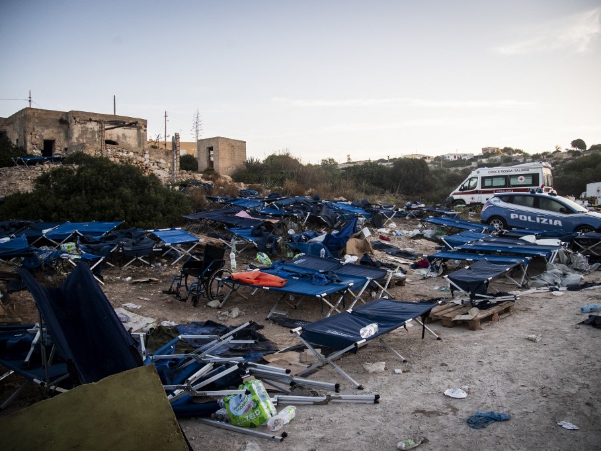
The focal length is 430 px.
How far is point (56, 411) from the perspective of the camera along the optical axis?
84.7 inches

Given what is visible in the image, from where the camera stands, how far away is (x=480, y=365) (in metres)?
4.07

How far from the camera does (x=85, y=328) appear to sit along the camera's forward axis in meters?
3.21

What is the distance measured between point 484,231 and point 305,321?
7639 mm

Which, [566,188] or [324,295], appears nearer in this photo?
[324,295]

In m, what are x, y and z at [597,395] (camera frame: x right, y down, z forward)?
(2.33, 1.33, 3.30)

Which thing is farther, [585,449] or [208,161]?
[208,161]

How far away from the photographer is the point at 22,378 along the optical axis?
398 cm

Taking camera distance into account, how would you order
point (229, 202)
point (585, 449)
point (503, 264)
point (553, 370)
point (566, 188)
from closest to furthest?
point (585, 449)
point (553, 370)
point (503, 264)
point (229, 202)
point (566, 188)

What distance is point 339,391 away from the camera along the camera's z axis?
144 inches

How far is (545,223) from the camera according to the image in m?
10.9

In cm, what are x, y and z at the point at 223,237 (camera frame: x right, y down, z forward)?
(-194, 29, 1073)

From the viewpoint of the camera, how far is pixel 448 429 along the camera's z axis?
3008 mm

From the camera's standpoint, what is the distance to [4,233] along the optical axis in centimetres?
875

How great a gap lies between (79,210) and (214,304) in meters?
6.39

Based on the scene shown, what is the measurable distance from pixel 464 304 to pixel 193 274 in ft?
13.4

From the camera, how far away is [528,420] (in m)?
3.05

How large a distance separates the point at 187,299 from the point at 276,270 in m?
1.48

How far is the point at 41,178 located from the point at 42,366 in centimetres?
1037

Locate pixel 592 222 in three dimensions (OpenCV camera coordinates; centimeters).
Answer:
(691, -7, 994)

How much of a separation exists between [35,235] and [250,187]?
1105 cm

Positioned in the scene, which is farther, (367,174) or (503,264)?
(367,174)

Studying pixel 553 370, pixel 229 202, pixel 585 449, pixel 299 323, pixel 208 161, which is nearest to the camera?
pixel 585 449
